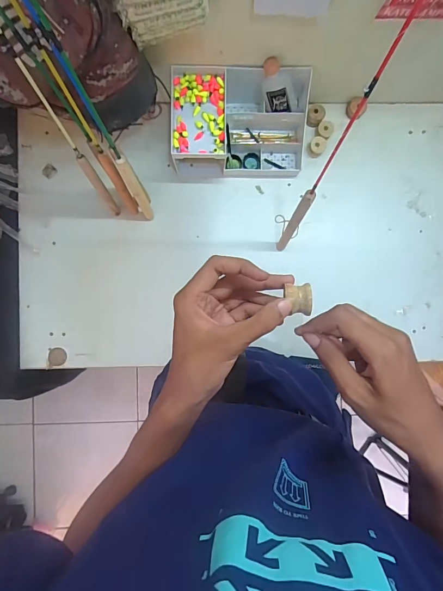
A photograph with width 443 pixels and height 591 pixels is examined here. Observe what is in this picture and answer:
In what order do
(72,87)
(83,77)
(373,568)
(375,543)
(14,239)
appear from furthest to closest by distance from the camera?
1. (14,239)
2. (83,77)
3. (72,87)
4. (375,543)
5. (373,568)

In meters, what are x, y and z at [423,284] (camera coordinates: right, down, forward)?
(0.387, -0.020, 0.661)

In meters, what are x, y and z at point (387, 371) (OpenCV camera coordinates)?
(0.127, 0.059, 0.265)

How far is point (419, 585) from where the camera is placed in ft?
0.72

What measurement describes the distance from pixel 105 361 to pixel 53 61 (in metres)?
0.49

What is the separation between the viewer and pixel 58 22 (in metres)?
0.33

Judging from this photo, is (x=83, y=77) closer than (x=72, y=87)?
No

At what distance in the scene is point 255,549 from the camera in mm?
218

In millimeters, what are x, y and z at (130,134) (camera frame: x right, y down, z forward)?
(-170, -301, 647)

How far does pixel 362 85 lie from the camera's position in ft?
2.07

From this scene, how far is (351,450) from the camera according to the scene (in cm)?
39.6

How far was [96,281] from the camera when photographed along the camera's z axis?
66.7 cm

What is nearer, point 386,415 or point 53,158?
point 386,415

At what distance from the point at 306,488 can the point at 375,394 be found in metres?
0.10

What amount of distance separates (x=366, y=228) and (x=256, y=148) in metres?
0.26

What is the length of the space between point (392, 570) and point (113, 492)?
24.0 cm

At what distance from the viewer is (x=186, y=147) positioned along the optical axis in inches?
22.44

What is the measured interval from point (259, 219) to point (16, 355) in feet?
1.70

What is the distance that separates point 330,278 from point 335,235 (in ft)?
0.27

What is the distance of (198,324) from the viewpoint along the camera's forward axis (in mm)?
292

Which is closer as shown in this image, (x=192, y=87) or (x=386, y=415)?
(x=386, y=415)

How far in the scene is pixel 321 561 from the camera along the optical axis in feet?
0.72

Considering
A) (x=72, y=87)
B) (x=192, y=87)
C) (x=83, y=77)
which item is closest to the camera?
(x=72, y=87)
